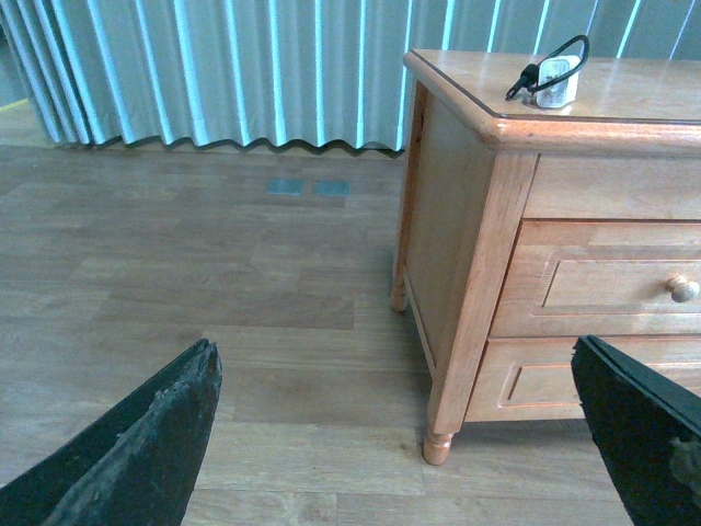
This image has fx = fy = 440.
side shift to align with the drawer seen at (581, 278) - 23 centimeters to the right
the drawer seen at (581, 278) depth along approach from fingertips - 31 centimeters
